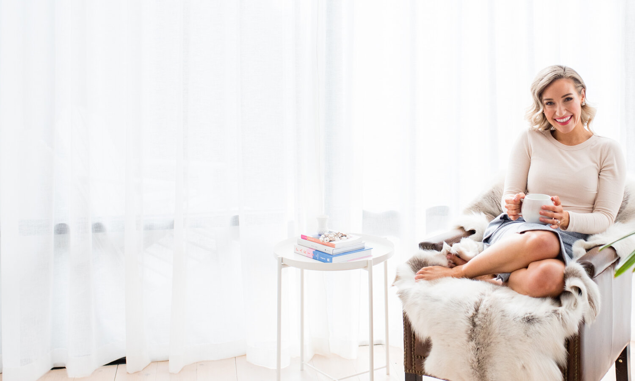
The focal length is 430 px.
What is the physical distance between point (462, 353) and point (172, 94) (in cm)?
155

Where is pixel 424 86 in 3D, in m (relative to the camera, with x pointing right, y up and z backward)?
(0.53, 0.51, -2.14)

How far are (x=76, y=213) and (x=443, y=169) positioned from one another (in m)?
1.72

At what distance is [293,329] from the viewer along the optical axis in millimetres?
2096

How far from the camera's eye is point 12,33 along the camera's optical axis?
69.0 inches

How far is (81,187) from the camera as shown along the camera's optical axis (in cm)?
187

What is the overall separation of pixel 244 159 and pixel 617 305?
5.19 ft

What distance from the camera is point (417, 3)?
2072 millimetres

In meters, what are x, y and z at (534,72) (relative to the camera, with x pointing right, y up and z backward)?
(1.10, 0.60, -2.20)

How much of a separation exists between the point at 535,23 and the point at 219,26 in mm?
1574

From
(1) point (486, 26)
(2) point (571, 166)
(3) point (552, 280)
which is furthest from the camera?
(1) point (486, 26)

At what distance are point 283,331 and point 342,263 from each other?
691 millimetres

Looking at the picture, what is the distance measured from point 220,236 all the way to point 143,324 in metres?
0.52

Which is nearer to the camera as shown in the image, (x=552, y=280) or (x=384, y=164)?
(x=552, y=280)

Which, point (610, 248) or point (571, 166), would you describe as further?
point (571, 166)

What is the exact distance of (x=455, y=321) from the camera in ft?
4.44

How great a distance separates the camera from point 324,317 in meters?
2.07

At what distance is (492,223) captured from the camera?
1.80 m

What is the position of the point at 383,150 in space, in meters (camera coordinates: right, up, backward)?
(0.33, 0.20, -2.14)

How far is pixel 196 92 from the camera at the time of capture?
1.93 metres

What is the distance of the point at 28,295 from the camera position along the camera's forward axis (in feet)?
6.09

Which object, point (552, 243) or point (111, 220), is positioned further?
point (111, 220)

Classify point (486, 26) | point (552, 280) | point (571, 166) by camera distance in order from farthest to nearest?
point (486, 26), point (571, 166), point (552, 280)
